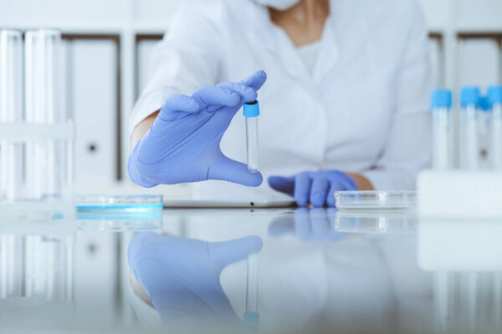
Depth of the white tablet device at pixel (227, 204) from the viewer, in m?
1.02 m.

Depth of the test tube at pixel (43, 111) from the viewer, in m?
0.80 m.

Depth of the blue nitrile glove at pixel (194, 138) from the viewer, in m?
0.97 m.

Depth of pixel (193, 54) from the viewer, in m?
1.37 m.

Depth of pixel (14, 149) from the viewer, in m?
0.79 m.

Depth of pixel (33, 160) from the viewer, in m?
0.79 m.

